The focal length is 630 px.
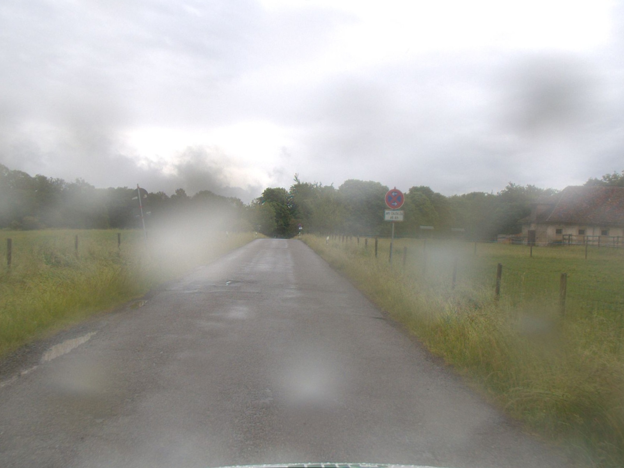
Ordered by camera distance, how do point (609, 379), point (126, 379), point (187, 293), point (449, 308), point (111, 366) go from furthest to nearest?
point (187, 293) → point (449, 308) → point (111, 366) → point (126, 379) → point (609, 379)

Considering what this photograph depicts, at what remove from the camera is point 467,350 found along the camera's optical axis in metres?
8.30

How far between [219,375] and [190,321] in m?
3.83

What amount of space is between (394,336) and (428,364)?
2.08m

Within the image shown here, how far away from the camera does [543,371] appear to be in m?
4.99

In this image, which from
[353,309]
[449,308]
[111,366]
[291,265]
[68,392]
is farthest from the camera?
[291,265]

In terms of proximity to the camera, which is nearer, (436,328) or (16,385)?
(16,385)

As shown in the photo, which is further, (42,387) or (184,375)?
(184,375)

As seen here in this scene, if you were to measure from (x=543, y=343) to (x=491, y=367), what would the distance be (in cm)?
65

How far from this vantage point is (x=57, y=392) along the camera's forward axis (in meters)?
5.93

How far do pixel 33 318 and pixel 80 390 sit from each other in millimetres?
3773

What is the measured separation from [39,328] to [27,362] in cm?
162

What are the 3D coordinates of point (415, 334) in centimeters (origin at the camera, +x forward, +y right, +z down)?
(1035, 170, 157)

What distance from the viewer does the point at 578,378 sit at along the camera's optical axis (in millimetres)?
4725

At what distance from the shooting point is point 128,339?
8.75m

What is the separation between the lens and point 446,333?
9578mm

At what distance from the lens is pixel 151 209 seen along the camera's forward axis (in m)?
21.0

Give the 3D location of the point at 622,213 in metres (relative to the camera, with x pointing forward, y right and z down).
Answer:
(80.01, 39.24, -2.52)

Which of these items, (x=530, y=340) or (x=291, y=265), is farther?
(x=291, y=265)

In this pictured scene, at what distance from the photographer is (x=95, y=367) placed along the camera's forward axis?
276 inches

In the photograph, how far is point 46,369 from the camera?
692 centimetres

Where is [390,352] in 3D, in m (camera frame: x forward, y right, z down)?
(8.27, 1.04, 1.48)

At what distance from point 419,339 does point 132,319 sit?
188 inches
